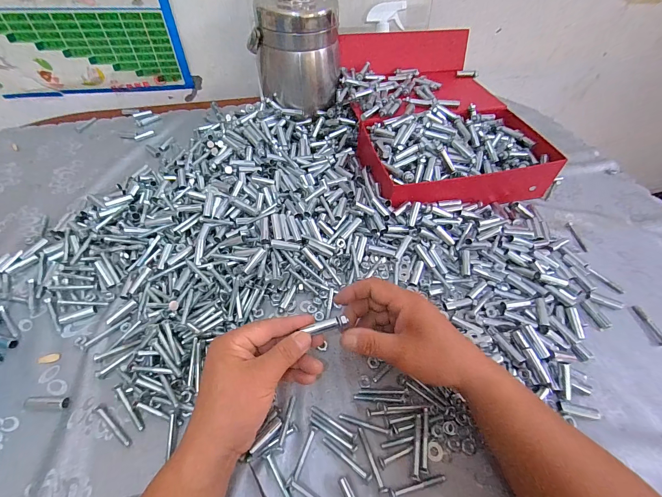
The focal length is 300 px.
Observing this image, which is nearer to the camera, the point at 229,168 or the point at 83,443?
the point at 83,443

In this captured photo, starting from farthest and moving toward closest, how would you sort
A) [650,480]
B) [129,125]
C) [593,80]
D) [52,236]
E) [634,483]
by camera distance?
[593,80], [129,125], [52,236], [650,480], [634,483]

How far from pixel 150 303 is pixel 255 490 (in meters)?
0.244

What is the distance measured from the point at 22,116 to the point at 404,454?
3.206ft

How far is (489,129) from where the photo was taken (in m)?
0.560

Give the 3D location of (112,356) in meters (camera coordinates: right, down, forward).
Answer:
(-0.258, 0.128, 0.358)

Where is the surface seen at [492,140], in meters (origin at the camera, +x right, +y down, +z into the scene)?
(0.285, -0.190, 0.533)

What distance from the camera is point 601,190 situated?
0.554 metres

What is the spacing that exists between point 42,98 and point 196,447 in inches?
32.99

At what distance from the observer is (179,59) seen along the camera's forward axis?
2.173 feet

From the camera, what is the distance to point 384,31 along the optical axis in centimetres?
65.7

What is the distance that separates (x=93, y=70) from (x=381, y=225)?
0.701 m

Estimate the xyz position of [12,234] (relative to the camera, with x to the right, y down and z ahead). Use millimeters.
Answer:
(-490, -22, 466)

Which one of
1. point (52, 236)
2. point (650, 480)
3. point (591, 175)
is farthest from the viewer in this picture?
point (591, 175)

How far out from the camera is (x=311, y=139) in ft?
1.972

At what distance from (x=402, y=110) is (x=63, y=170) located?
0.641 m

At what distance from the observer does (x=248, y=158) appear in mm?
541

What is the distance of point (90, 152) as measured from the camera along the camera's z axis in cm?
60.1

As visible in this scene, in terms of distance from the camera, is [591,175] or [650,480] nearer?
[650,480]

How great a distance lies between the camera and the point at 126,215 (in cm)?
46.0

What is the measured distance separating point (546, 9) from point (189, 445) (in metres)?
1.148

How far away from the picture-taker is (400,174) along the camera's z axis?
46.6 centimetres
